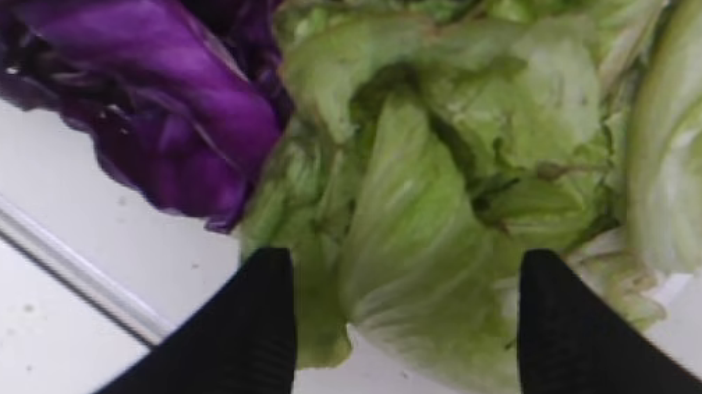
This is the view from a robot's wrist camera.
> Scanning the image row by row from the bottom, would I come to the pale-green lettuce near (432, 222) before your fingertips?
No.
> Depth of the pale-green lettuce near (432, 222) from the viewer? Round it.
5 inches or so.
